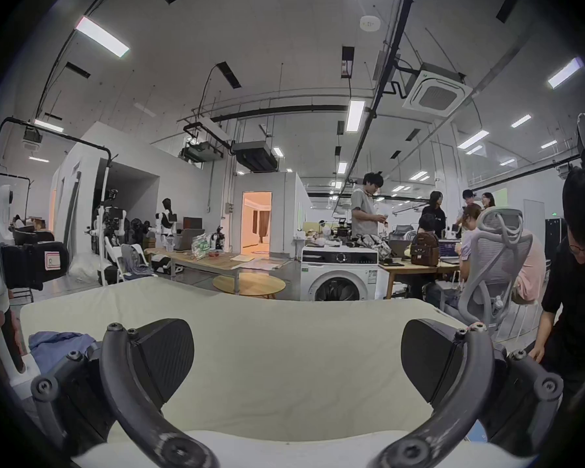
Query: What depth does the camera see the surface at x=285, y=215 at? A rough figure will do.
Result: The surface at x=285, y=215 sits about 6.4 metres away.
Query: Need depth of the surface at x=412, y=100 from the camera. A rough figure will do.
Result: Around 2.2 metres.
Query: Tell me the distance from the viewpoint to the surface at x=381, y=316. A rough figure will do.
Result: Roughly 0.8 metres.
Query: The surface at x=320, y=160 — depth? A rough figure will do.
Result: I'd estimate 8.2 metres.
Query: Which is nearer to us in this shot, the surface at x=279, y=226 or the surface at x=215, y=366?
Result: That would be the surface at x=215, y=366.
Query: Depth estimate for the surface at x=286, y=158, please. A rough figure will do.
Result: The camera is 8.1 metres from the surface at x=286, y=158.
